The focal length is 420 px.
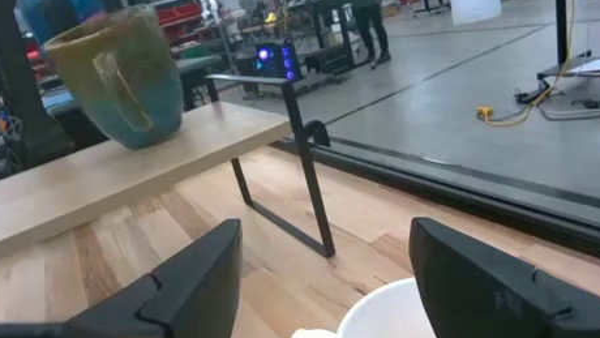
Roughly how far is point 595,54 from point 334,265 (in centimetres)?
362.9

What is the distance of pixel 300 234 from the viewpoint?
470 mm

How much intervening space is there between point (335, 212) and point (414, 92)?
3441 millimetres

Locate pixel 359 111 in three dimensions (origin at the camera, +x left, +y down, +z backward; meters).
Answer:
(-0.494, -0.484, -3.569)

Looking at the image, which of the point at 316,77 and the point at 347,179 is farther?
the point at 316,77

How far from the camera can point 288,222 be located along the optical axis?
0.501 meters

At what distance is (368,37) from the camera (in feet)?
13.885

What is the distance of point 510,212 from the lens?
15.60 inches

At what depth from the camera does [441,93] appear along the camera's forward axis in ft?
11.528

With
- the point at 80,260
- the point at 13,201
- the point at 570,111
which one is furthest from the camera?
the point at 570,111

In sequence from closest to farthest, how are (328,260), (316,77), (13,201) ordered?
(13,201) → (328,260) → (316,77)

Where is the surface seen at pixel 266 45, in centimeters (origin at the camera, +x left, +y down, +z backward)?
(34.1, -125.1, -422.6)

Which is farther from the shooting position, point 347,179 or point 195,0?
point 195,0

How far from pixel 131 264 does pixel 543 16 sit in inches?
205.75

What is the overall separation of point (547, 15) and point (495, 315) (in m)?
5.454

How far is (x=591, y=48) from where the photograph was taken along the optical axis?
324.1 cm

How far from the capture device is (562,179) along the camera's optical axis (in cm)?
202.4

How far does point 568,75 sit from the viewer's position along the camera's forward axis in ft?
9.913

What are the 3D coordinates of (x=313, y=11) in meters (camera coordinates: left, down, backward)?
(-0.134, -1.600, -4.248)

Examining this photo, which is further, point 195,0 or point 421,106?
point 195,0

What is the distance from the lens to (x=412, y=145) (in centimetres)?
273.9

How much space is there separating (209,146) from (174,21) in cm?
402.4

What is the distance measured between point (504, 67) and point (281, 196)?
374.0 cm
